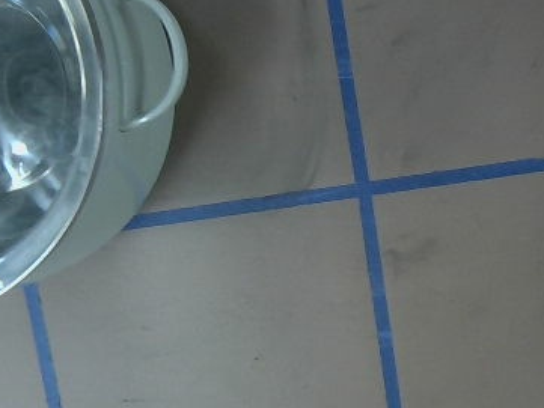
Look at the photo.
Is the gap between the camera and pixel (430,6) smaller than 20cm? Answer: Nope
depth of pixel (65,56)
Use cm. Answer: About 44.1cm
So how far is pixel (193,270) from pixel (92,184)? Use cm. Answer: About 15.7cm
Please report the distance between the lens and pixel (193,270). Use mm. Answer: About 497mm
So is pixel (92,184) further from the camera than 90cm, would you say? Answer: Nope
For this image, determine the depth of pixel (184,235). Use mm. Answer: About 494mm
